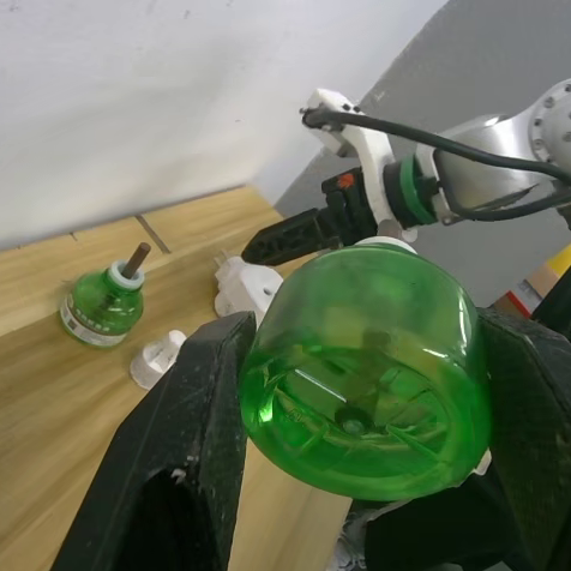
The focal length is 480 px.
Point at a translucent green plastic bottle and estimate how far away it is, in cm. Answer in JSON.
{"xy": [362, 390], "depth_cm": 8.2}
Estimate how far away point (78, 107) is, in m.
0.258
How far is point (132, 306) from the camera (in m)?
0.303
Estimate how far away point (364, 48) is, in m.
0.545
